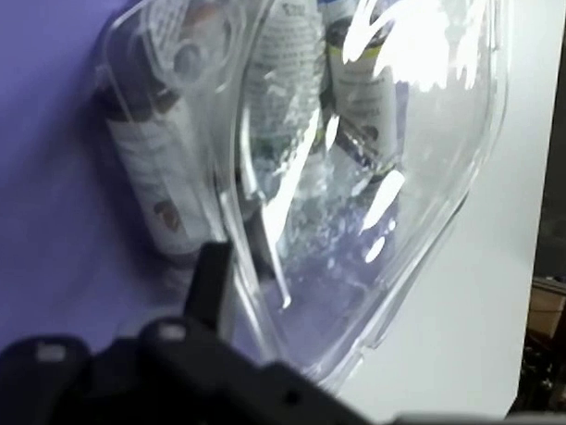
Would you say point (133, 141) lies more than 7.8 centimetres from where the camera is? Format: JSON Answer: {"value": true}
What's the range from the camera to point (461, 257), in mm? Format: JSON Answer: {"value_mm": 520}
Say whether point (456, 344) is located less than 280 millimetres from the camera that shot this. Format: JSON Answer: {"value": false}
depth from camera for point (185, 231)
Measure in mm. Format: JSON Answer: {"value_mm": 202}
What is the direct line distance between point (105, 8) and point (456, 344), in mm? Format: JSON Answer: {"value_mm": 441}
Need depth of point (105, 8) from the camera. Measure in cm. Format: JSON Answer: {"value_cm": 19.3}
